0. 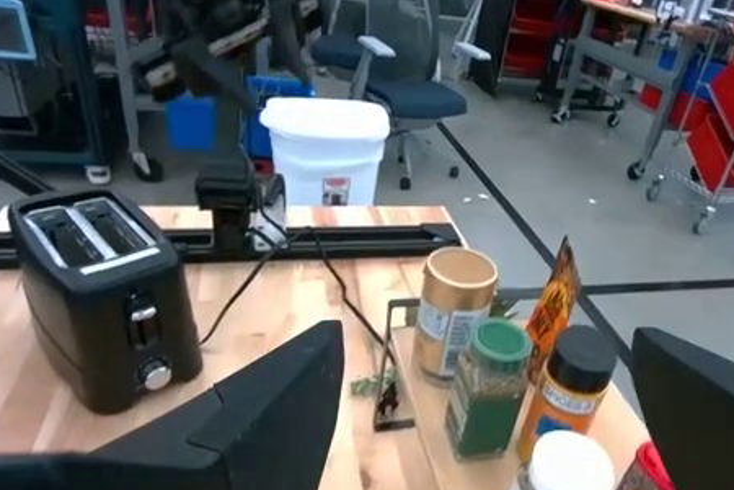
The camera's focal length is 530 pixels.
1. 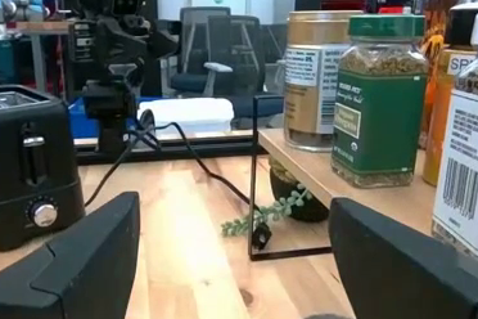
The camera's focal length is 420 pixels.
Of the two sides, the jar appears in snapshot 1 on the right.
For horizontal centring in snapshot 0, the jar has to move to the left.
